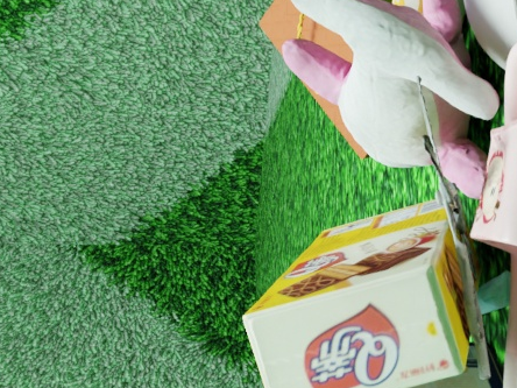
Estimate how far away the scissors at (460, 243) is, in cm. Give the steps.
Opposite edges: (421, 85), (490, 377)
Real size parallel to the image plane ≈ 17.1 cm
Apparent size = √((490 - 421)² + (377 - 85)²) = 300 px
Focal length ≈ 1070 px
Depth = focal length × real size / apparent size = 1070 × 17.1 / 300 = 61.0 cm
